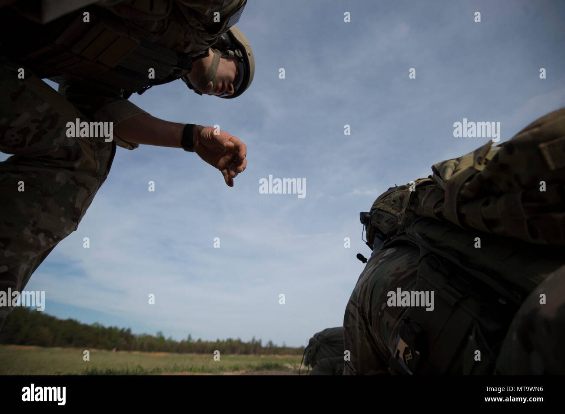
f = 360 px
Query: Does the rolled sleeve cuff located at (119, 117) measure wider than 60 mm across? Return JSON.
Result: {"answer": true}
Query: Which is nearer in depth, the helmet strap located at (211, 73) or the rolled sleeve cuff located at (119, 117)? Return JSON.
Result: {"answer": "rolled sleeve cuff"}
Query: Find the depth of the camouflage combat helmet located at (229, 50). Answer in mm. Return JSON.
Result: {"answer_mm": 1269}
